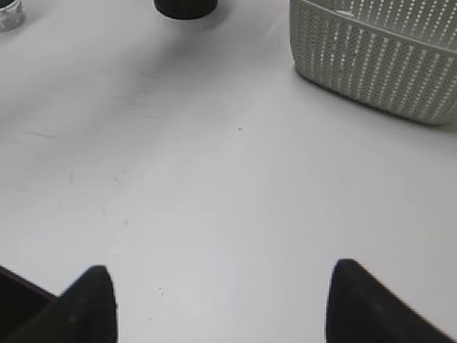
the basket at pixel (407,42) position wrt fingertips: right by 16 cm, up by 2 cm, forward by 33 cm
